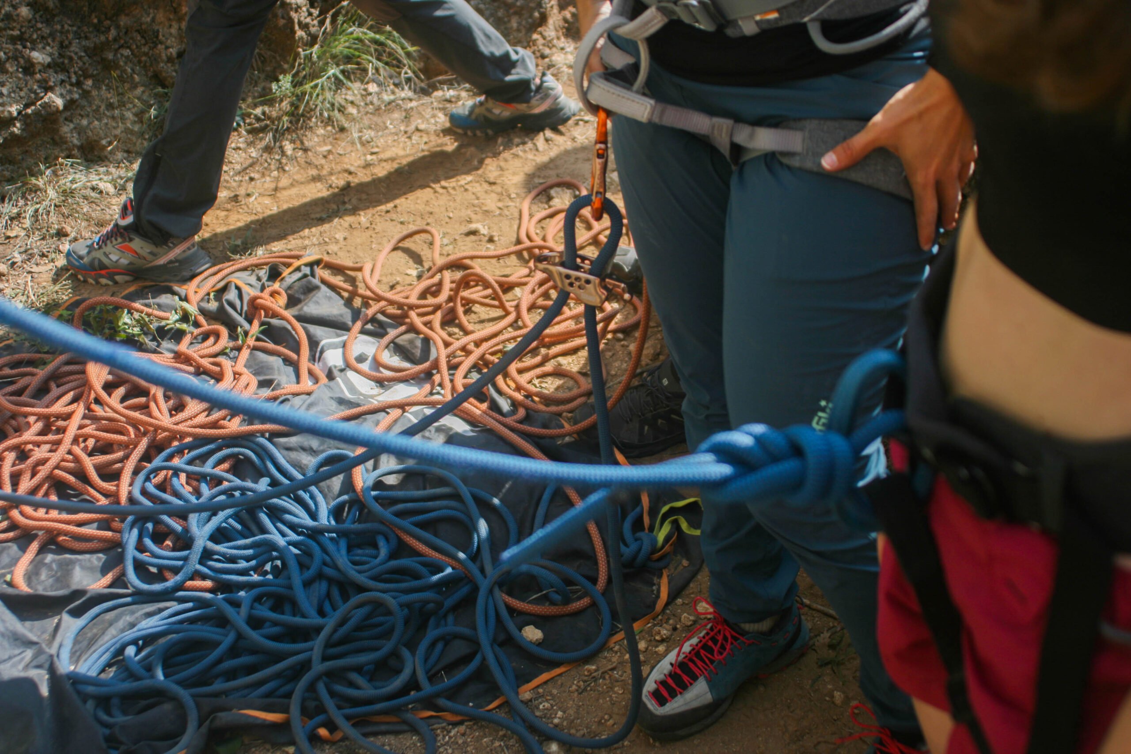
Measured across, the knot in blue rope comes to 5.2 centimeters.
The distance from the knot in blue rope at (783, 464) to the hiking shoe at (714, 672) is 66.5 centimeters.
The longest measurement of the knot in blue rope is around 11.8 centimeters.
